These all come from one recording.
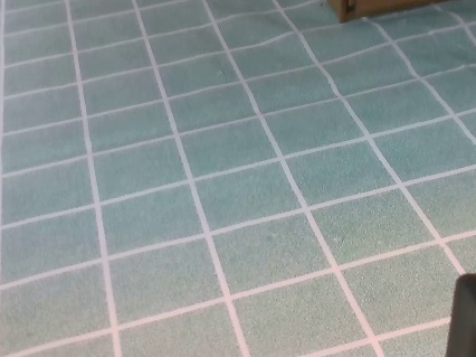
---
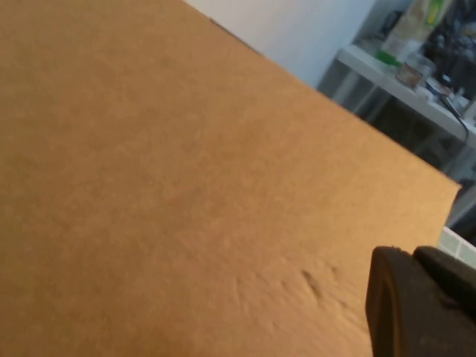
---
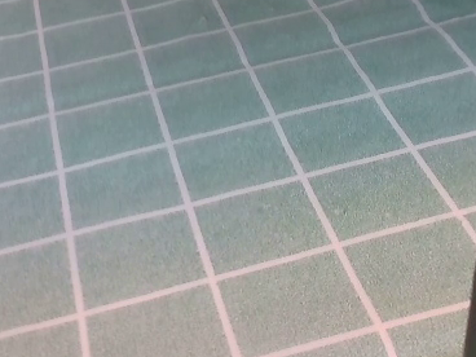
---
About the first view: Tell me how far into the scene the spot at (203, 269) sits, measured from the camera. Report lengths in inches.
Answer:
11.6
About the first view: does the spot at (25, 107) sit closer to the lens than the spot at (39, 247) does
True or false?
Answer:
false
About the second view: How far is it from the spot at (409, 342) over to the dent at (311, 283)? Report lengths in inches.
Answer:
4.7
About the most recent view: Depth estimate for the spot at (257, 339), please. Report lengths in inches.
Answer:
10.4
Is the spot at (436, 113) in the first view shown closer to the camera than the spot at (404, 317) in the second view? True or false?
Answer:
false
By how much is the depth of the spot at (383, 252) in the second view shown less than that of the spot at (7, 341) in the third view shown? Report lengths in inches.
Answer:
6.3
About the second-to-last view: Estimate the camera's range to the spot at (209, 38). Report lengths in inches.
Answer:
12.5
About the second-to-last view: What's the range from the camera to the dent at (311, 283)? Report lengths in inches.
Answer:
7.4
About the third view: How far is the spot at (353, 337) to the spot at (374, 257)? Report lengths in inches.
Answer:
1.4
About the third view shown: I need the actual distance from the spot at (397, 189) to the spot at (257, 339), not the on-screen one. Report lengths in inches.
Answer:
3.4
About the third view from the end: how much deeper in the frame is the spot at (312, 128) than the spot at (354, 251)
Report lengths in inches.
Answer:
2.7
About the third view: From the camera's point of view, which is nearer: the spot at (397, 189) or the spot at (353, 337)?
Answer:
spot at (353, 337)
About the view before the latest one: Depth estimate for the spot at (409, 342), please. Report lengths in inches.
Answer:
2.8
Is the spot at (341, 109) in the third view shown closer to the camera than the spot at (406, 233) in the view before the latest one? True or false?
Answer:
false
